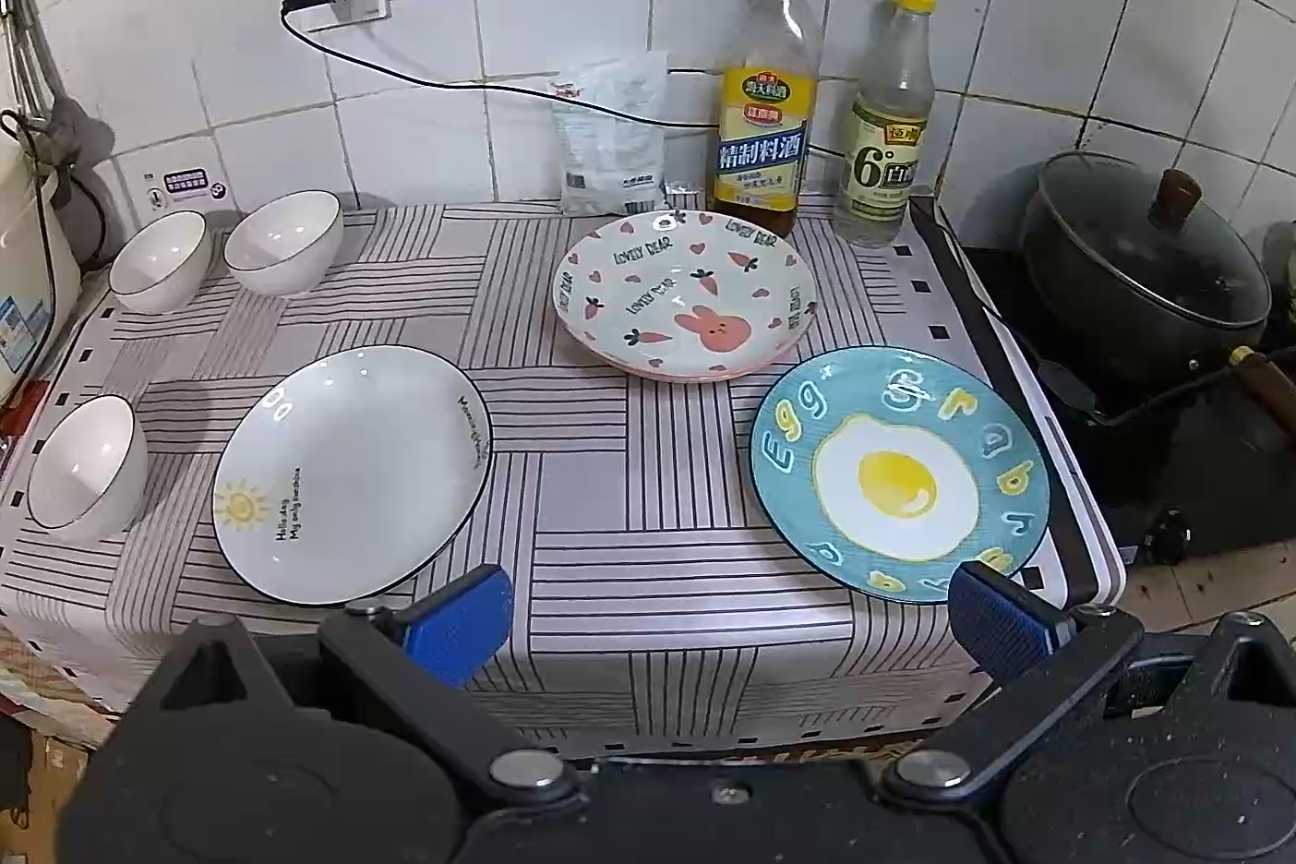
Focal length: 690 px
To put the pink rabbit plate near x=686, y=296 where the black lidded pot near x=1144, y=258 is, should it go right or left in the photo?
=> right
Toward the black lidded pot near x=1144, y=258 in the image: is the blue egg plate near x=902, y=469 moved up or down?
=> up
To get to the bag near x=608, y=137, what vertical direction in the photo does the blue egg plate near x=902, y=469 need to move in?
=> up
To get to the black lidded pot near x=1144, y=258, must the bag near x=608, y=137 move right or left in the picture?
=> right
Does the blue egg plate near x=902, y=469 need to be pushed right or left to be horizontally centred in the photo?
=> left
